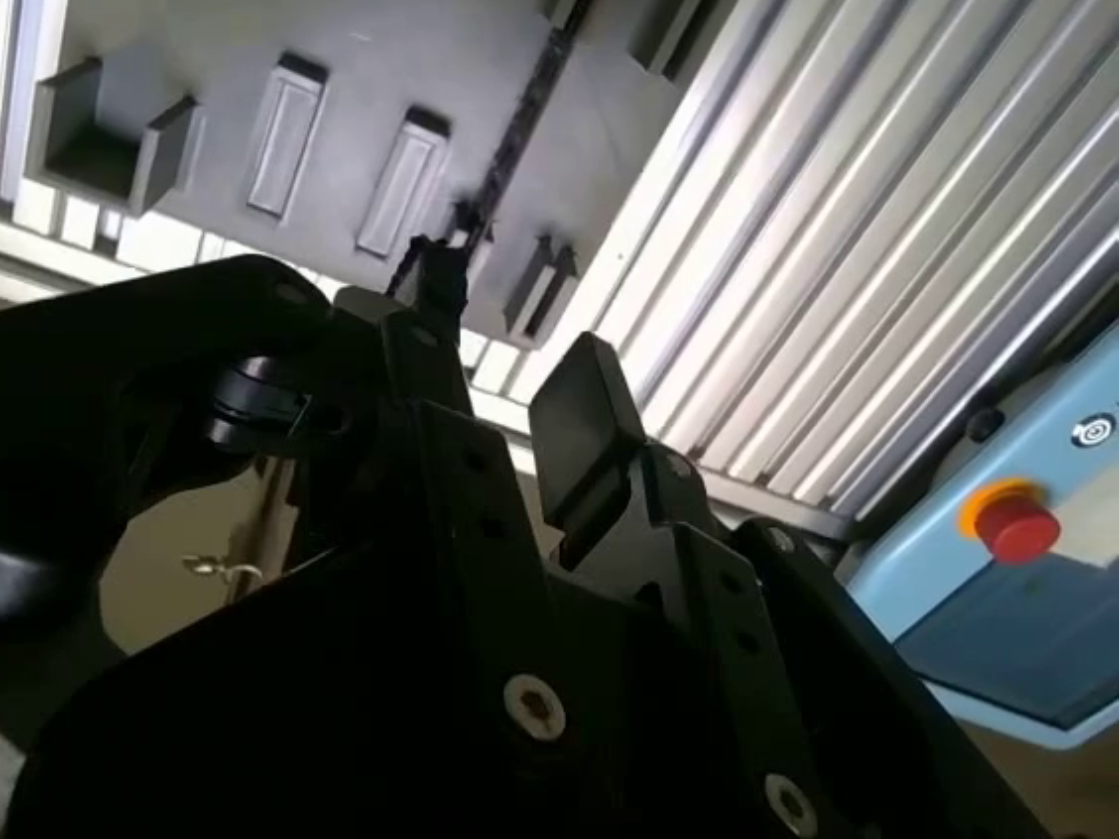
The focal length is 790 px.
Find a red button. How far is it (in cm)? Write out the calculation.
Pixel: (1020, 530)
Opposite edges: (988, 547), (1044, 509)
Size in the image = sqrt((1044 - 988)**2 + (547 - 509)**2) = 68 px
Actual size ~ 2.6 cm
Depth = focal length * actual size / size in the image = 790 * 2.6 / 68 = 30.2 cm
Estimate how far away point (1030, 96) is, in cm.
29.1
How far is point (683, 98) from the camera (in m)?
0.283
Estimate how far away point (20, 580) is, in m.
0.063
